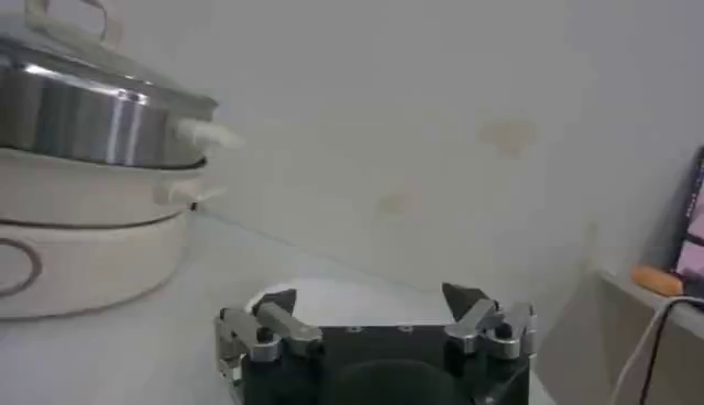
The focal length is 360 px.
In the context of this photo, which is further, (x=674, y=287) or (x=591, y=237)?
(x=591, y=237)

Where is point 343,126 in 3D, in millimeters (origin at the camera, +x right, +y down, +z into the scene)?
(-19, -145, 637)

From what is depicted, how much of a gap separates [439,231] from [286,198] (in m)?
0.290

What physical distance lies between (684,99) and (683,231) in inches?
8.87

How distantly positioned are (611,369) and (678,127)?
46.7 cm

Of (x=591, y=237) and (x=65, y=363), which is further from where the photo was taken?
(x=591, y=237)

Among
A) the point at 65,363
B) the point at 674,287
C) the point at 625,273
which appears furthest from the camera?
the point at 625,273

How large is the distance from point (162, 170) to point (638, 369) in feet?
2.163

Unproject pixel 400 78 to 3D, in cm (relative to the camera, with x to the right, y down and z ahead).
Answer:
(8.0, -22.2, 61.6)

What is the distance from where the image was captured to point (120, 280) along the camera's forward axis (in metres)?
0.344

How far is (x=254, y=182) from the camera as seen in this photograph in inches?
26.24

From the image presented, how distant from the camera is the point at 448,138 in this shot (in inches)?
24.89

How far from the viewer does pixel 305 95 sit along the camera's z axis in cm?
63.1

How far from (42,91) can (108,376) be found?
221 millimetres

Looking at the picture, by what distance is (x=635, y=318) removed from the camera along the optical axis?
582mm

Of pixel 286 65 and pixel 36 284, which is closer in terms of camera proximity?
pixel 36 284

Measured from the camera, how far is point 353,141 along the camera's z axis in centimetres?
64.2

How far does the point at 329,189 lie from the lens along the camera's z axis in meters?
0.662

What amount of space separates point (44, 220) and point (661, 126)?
86.2 cm

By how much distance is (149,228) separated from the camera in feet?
1.156

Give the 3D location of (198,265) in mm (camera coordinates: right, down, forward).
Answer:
(-216, 80, 494)

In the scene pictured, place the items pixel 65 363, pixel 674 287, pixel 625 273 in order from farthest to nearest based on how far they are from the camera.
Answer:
pixel 625 273 > pixel 674 287 > pixel 65 363

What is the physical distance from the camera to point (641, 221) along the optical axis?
0.647m
